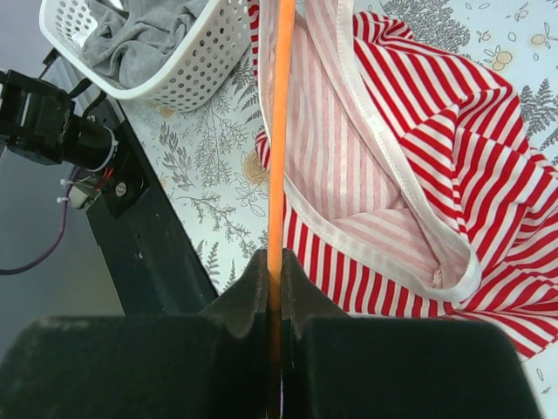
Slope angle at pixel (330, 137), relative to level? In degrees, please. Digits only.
34
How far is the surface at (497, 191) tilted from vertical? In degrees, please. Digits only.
72
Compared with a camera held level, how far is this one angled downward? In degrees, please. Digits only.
59
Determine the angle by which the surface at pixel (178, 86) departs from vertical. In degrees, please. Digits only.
12
